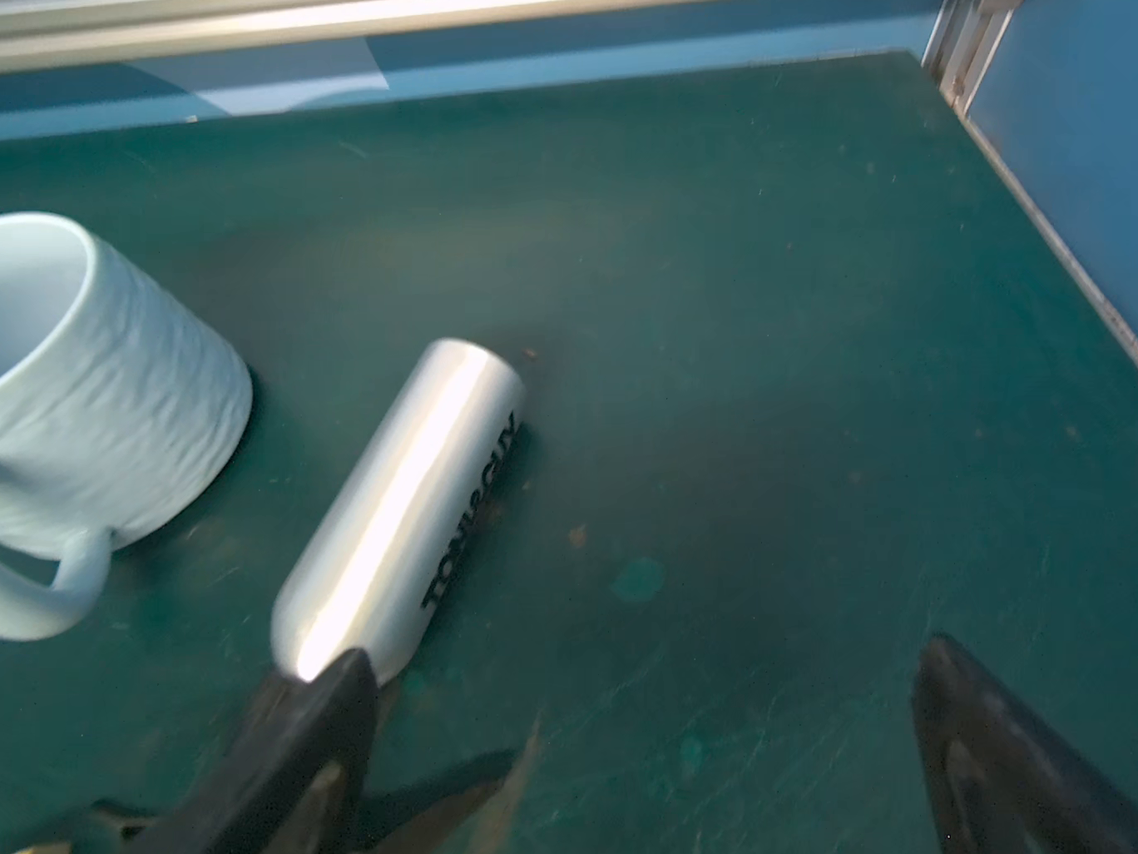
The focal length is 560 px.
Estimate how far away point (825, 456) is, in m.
0.238
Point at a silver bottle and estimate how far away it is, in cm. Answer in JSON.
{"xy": [397, 501], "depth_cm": 18.7}
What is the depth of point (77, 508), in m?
0.200
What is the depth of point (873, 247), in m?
0.301
